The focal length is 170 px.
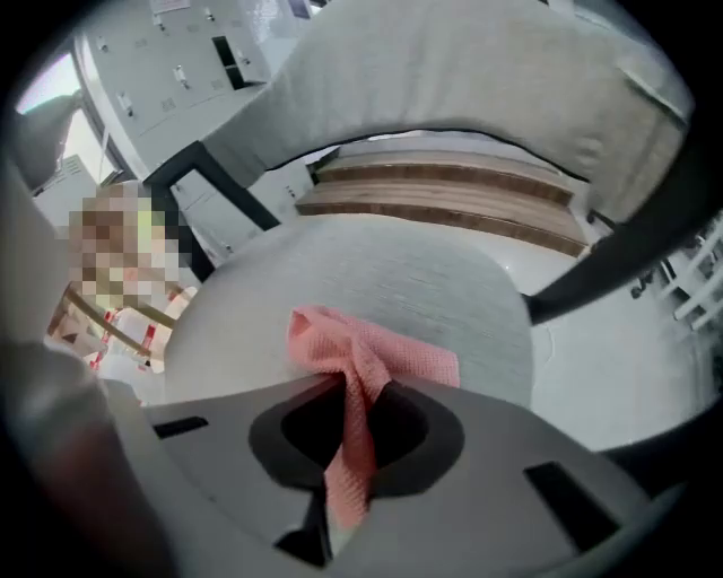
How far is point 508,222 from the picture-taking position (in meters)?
0.610

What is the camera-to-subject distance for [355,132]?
0.210m

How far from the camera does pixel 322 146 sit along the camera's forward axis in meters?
0.233

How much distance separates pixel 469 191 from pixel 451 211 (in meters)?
0.233

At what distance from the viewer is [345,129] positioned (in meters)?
0.205

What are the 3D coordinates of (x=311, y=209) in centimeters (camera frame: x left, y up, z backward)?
(35.5, 54.5, -112.2)

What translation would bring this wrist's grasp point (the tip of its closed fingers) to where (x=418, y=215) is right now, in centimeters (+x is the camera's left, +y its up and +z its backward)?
(-30.3, 42.3, -71.5)

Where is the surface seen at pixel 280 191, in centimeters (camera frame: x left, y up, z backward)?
(56.1, 66.2, -103.2)

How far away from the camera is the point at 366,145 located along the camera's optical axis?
118.9cm

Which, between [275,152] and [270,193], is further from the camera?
[270,193]

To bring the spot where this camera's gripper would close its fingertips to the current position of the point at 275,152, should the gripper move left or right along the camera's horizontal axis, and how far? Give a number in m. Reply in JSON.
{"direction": "left", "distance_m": 0.136}

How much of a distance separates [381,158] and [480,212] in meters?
0.812

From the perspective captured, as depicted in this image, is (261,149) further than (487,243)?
No

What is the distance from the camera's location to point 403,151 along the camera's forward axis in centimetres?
106.9

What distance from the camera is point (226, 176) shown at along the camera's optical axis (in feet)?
0.686

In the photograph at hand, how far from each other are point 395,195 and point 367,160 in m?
0.486

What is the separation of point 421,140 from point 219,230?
1.470m

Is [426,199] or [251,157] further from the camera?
[426,199]

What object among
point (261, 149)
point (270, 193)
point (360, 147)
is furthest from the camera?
point (360, 147)

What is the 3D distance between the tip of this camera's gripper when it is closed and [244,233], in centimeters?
113.1

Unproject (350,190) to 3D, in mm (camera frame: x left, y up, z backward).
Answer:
(70, 639, -1044)

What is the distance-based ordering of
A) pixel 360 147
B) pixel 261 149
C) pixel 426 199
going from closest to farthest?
pixel 261 149 → pixel 426 199 → pixel 360 147

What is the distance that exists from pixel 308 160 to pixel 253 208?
1.204 metres

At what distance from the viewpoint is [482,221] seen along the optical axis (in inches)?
26.62

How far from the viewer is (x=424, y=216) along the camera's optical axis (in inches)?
31.93

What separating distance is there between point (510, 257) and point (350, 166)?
115.5cm
